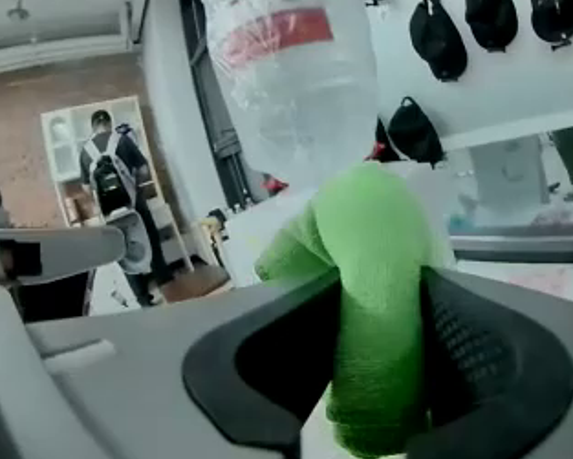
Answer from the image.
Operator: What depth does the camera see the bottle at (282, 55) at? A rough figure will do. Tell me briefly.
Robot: Close to 33 centimeters.
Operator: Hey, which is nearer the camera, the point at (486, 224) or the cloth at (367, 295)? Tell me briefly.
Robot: It looks like the cloth at (367, 295) is nearer.
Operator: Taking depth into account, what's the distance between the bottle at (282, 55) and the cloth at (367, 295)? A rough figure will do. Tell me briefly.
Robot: Somewhere around 34 centimeters.
